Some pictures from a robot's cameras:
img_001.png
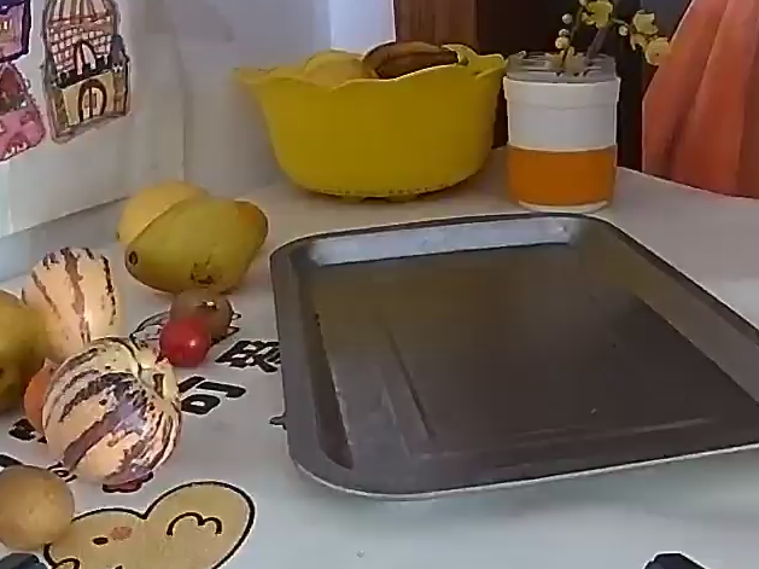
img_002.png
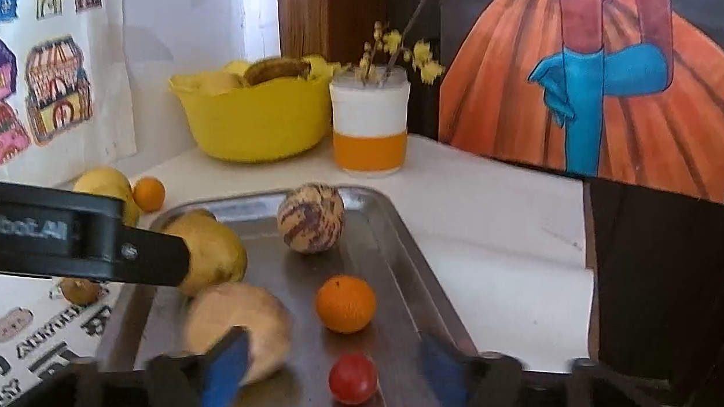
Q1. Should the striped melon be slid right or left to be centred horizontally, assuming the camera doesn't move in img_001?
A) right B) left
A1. A

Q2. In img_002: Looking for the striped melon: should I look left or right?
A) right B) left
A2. B

